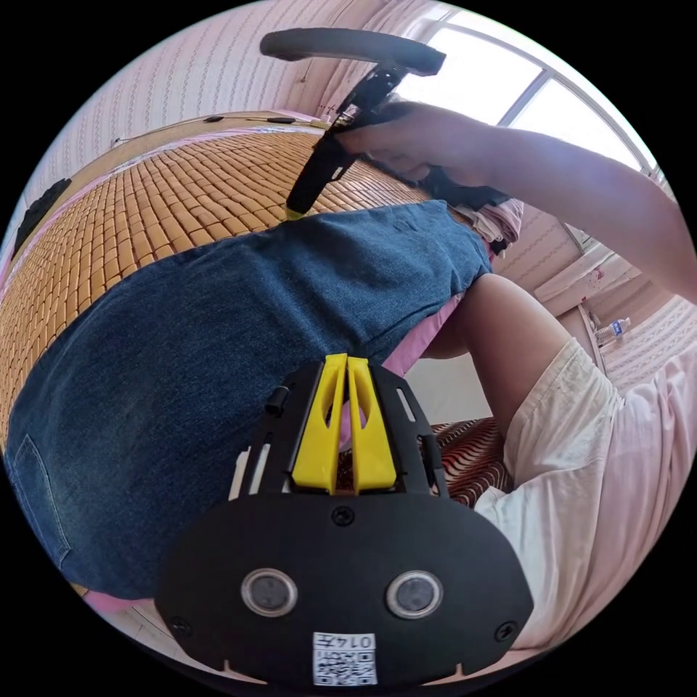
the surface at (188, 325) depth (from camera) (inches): 5.7
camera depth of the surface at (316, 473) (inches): 2.4
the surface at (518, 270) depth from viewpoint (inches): 50.9
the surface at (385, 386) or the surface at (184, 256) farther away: surface at (184, 256)
